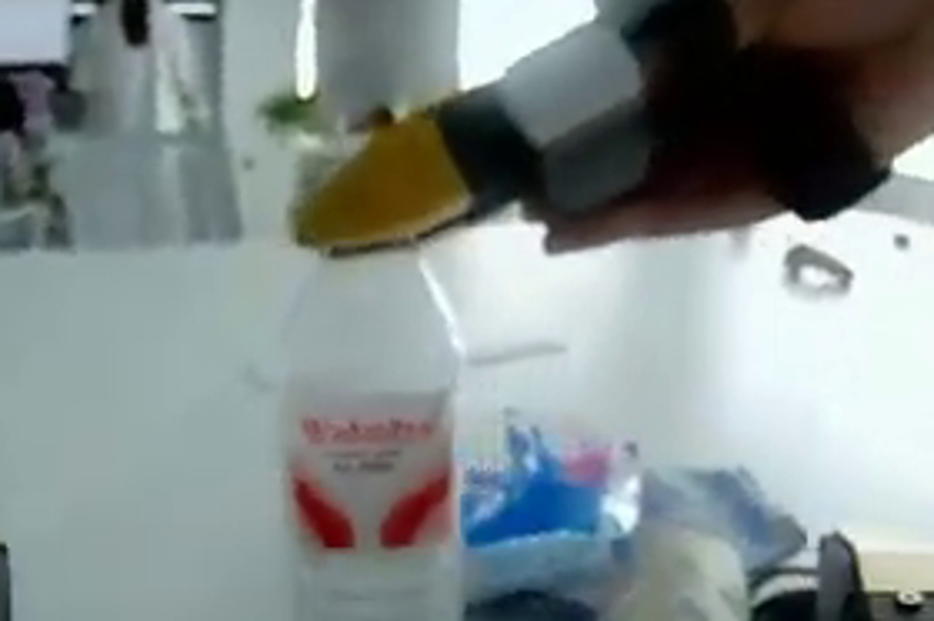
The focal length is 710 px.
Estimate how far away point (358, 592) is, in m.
0.187
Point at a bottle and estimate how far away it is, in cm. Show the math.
Pixel: (375, 345)
Endpoints: (288, 475), (451, 475)
Size in the image = 451 - 288 = 163 px
True size ~ 4.4 cm
Distance = focal length * true size / size in the image = 710 * 4.4 / 163 = 19.2 cm
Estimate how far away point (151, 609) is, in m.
0.286
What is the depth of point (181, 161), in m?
1.699
